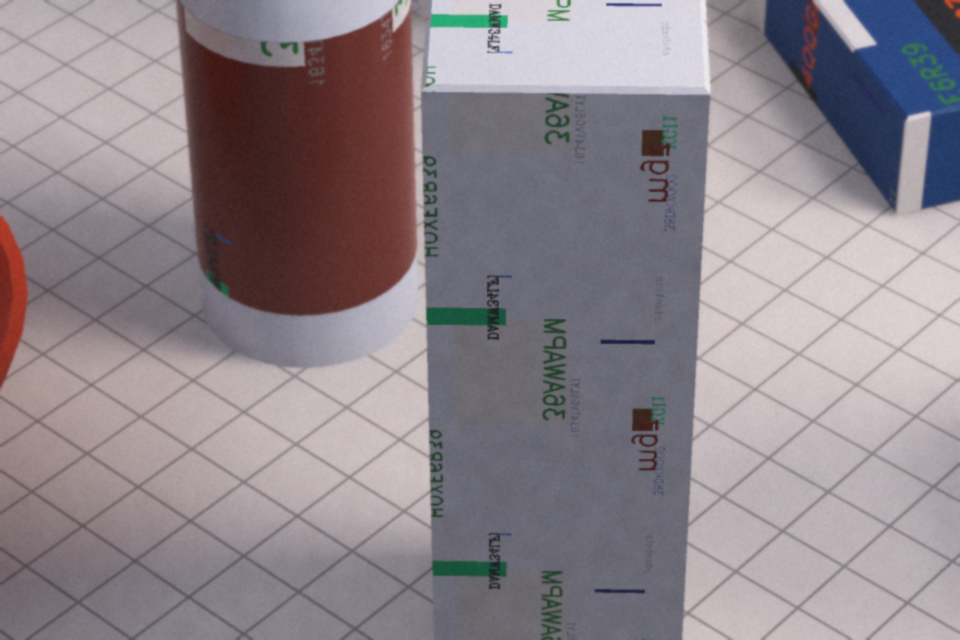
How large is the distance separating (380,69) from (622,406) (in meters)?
0.164

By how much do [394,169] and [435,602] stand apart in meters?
0.157

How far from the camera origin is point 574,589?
50.4cm

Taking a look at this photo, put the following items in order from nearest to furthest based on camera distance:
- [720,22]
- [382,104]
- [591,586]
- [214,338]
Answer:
[591,586] < [382,104] < [214,338] < [720,22]

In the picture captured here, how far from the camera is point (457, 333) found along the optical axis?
1.539 ft

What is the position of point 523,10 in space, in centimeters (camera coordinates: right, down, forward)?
(0.7, -4.6, 45.4)

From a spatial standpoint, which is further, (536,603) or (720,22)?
(720,22)

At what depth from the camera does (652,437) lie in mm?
482

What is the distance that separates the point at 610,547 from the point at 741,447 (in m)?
0.150

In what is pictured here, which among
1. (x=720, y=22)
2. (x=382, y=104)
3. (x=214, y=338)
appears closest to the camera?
(x=382, y=104)

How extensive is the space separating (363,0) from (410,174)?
0.182 feet

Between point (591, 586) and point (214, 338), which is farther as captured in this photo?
point (214, 338)

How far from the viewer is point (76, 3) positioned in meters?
0.773

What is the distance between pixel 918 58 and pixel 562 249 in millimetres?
266

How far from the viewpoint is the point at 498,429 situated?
482 millimetres

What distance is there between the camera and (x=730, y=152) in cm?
72.3

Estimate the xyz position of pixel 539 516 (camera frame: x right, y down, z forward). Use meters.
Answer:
(0.010, 0.032, 0.494)

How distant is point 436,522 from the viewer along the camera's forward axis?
495 mm

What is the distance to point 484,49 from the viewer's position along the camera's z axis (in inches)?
17.57

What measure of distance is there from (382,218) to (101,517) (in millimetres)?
87

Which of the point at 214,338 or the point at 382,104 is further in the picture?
the point at 214,338

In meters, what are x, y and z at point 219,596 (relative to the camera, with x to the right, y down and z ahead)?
(-0.052, 0.056, 0.610)

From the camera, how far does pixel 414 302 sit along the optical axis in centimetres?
67.6
